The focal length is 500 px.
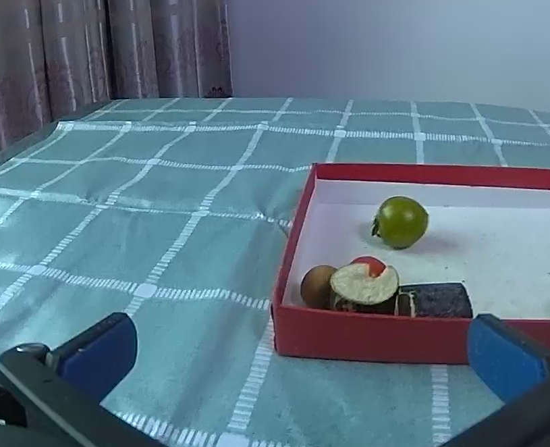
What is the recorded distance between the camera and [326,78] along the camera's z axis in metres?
1.30

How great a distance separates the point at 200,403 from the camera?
0.746 ft

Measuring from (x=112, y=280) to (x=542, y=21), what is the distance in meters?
1.10

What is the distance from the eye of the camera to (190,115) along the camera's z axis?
2.230 ft

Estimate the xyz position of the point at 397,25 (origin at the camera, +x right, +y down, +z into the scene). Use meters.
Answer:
(0.301, -0.488, 1.154)

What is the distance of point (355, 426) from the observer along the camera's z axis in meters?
0.21

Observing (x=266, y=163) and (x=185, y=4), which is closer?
(x=266, y=163)

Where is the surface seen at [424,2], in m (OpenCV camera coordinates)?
(0.360, -0.535, 1.100)

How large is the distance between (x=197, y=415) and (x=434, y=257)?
7.55 inches

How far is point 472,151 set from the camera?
513 millimetres

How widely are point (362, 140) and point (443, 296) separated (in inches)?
13.22

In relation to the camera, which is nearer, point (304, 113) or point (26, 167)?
point (26, 167)

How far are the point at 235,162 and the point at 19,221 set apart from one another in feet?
0.72

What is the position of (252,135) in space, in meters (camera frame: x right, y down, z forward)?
(-0.026, -0.101, 0.576)

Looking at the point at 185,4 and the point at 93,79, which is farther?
the point at 185,4

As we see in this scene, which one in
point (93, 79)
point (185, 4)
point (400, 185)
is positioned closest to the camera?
point (400, 185)

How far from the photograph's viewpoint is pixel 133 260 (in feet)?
1.14

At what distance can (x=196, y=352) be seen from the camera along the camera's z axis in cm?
26.1

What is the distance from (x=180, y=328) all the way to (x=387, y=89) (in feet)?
3.60

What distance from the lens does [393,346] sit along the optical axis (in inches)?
9.34

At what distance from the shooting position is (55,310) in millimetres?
294

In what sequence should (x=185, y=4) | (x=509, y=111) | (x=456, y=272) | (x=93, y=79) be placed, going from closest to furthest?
(x=456, y=272), (x=509, y=111), (x=93, y=79), (x=185, y=4)

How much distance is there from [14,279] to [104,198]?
136mm
